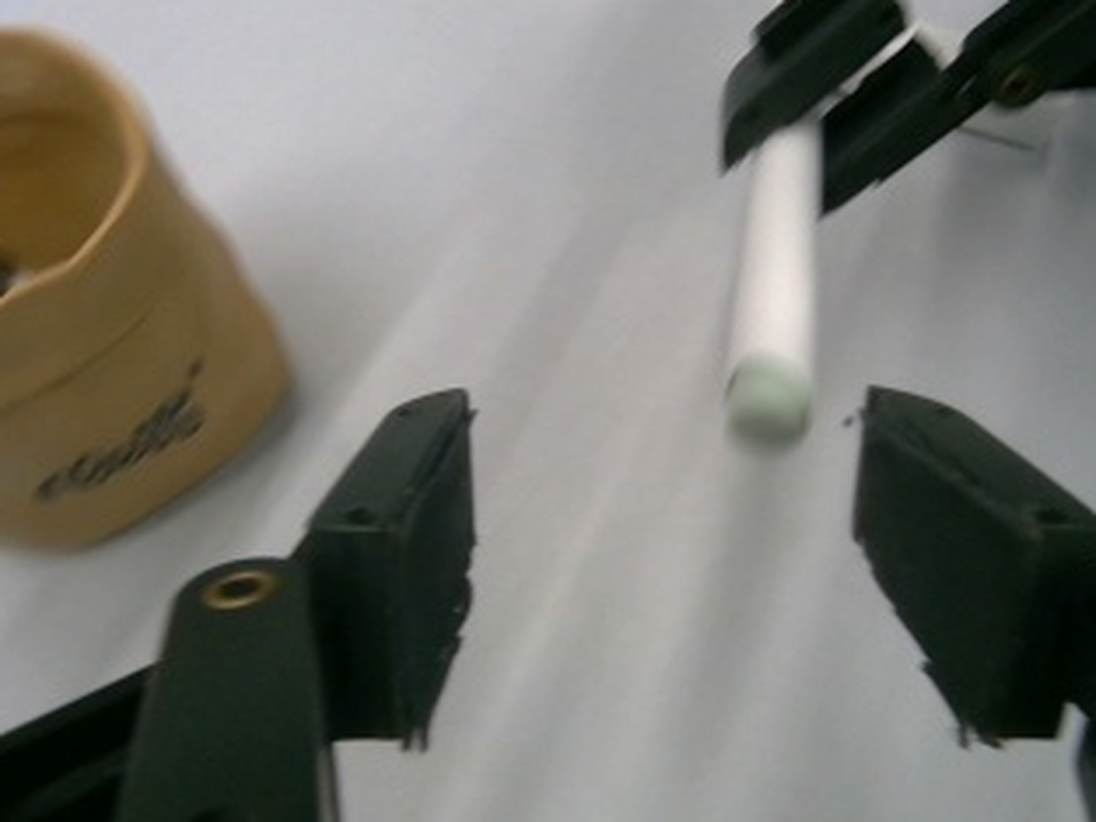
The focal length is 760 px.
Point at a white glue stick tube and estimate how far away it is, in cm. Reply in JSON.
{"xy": [772, 334], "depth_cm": 11.6}
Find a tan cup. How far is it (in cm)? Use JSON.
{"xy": [57, 400], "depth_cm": 13.4}
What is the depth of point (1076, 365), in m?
0.20
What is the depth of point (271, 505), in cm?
18.3
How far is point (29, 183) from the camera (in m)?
0.16
